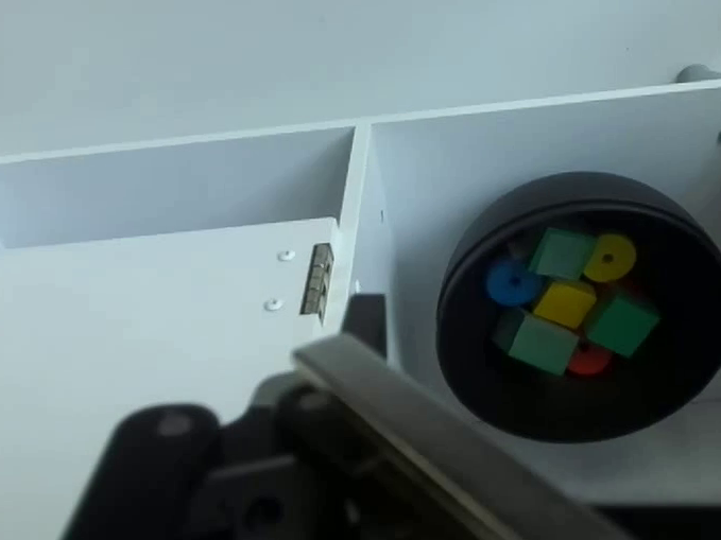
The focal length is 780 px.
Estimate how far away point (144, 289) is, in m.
0.336
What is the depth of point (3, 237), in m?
0.461
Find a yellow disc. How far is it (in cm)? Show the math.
Pixel: (610, 259)
Edges: (601, 283), (622, 235)
Size in the image = √((622 − 601)² + (283 − 235)²) = 52 px
True size ≈ 2.7 cm
Distance = focal length × true size ÷ size in the image = 780 × 2.7 ÷ 52 = 40.5 cm
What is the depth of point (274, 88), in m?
0.495
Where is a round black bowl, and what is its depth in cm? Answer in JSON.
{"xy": [594, 187], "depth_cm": 37.3}
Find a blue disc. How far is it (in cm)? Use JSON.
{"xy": [514, 280], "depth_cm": 39.2}
